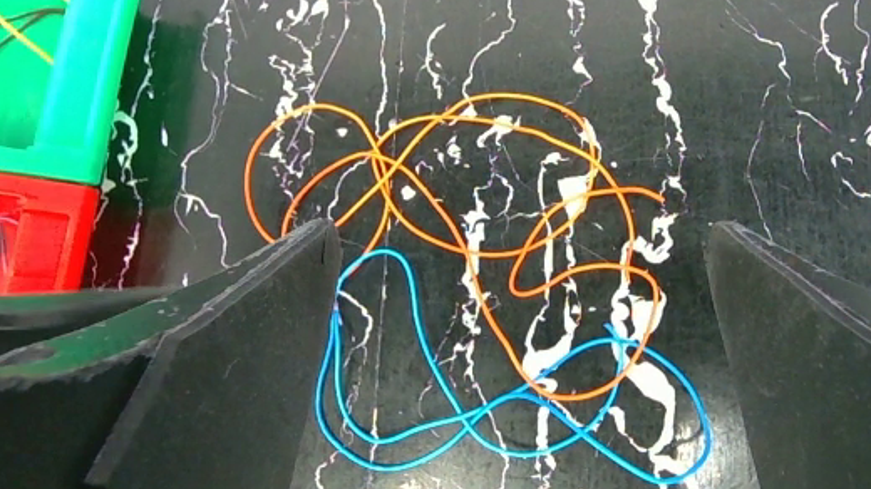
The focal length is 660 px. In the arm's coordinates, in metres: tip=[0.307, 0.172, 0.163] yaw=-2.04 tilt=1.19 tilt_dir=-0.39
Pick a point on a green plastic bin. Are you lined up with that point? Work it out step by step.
Green plastic bin: pixel (47, 111)
Where the gripper would land if lowered straight down: (594, 297)
Error right in the picture: about -0.250 m
Error up in the picture: about 0.088 m
Picture right, in the arm's axes = (cos(yaw), sin(yaw)) = (cos(-2.04), sin(-2.04)) = (-0.452, -0.892)
Picture up, in the arm's axes = (-sin(yaw), cos(yaw)) = (0.892, -0.452)
Move = error right * picture right + error up * picture up = -0.250 * (-0.452, -0.892) + 0.088 * (0.892, -0.452) = (0.191, 0.183) m
Target = tip + move = (0.307, 0.172) + (0.191, 0.183) = (0.498, 0.355) m
Distance to move = sqrt(0.191^2 + 0.183^2) = 0.265 m
Lined up (within 0.02 m)? 0.265 >= 0.02, so no
